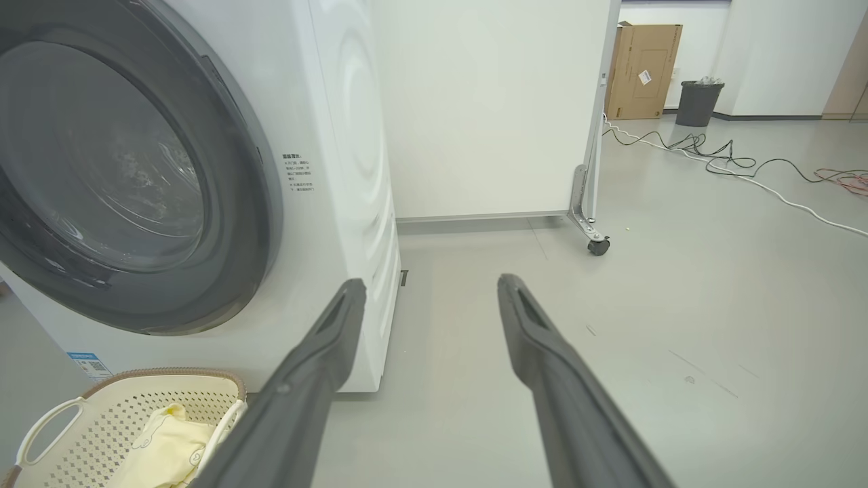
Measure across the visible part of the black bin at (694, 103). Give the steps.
Actual size ~ 23.7 cm
Edge pixels: (680, 101), (714, 106)
Apparent size = sqrt((714 - 680)**2 + (106 - 101)**2) = 34 px
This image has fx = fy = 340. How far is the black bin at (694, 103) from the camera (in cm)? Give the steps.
Distance = focal length * actual size / apparent size = 340 * 23.7 / 34 = 237.0 cm
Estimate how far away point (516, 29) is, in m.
0.893
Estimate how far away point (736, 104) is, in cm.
256.3
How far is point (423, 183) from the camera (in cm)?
110.0
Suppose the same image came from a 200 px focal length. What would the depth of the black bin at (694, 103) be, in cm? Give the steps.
Distance = focal length * actual size / apparent size = 200 * 23.7 / 34 = 139.4 cm
